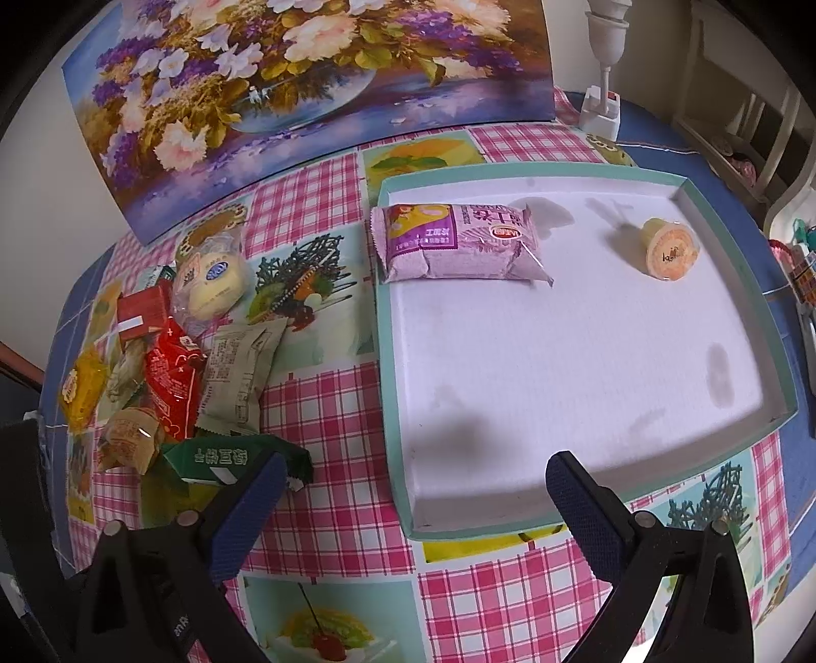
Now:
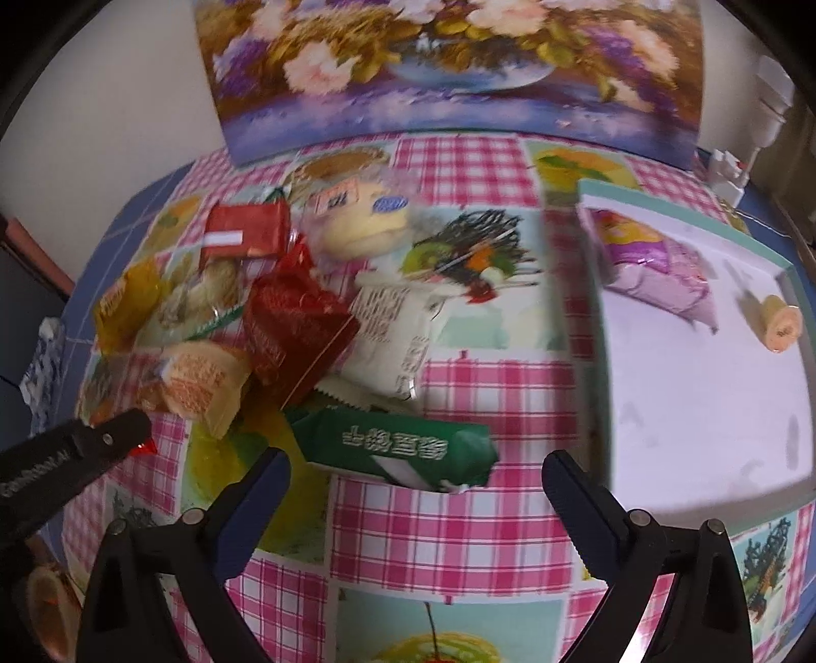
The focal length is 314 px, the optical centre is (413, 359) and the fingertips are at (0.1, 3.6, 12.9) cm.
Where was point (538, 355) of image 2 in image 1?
[349, 361]
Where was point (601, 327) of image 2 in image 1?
[379, 325]
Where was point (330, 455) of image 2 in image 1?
[192, 471]
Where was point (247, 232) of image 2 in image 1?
[144, 315]
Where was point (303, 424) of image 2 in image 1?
[173, 453]
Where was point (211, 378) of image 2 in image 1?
[134, 433]
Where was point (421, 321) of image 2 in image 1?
[249, 359]
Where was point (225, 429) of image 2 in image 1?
[146, 468]
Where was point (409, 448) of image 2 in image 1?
[227, 458]
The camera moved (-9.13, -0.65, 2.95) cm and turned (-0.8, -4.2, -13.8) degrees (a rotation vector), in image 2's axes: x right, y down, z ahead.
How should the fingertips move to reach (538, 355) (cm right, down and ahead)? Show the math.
In image 1: (349, 361)
Lens distortion: small
Without the rotation = (349, 361) rotated by (0.8, 4.2, 13.8) degrees = (374, 344)
Shift in x = 374 - 538 = -164 px
Pixels from centre = 374 - 413 = -39 px
Depth = (focal length * move right - pixels from centre * move ahead) / shift = (314 * (-9.13) - (-39) * 2.95) / (-164) = (-2866.82 - (-115.05)) / (-164) = -2751.77 / (-164) = 16.8 cm
Right of the camera ~ 7.1 cm
Down from the camera ~ -0.2 cm
From the fingertips = (right, down, depth) - fingertips = (7.1, -0.2, 16.8) - (0.1, 3.6, 12.9) = (7.0, -3.8, 3.9) cm
Would the fingertips close on that exact spot? no
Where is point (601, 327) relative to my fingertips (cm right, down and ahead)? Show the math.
In image 1: (379, 325)
Lens distortion: too large to triangulate
Depth by eye ~ 13.4 cm
Right of the camera ~ 9.2 cm
Down from the camera ~ -1.6 cm
From the fingertips = (right, down, depth) - fingertips = (9.2, -1.6, 13.4) - (0.1, 3.6, 12.9) = (9.1, -5.2, 0.5) cm
Would the fingertips close on that exact spot? no
